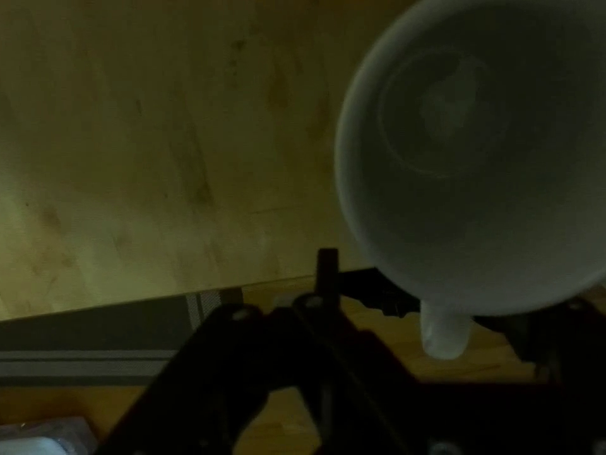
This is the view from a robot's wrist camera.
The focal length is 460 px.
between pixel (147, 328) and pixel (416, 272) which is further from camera pixel (147, 328)
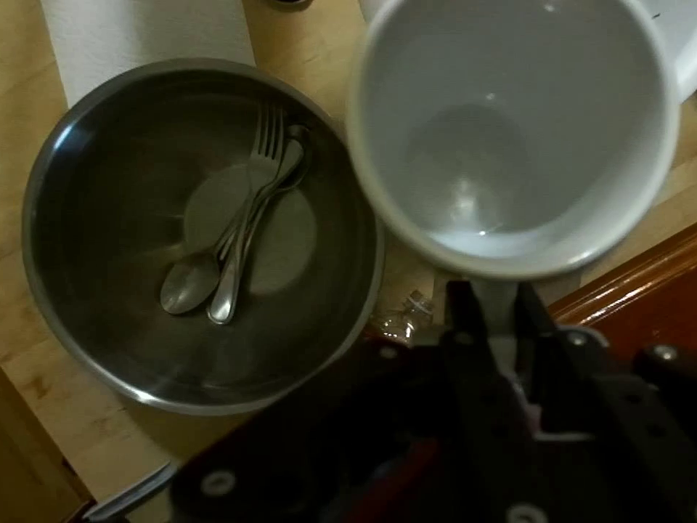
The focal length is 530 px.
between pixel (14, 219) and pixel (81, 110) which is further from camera pixel (14, 219)
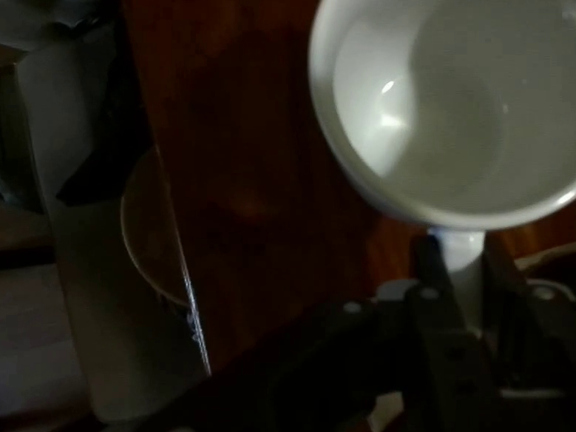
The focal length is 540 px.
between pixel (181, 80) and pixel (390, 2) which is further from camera pixel (181, 80)
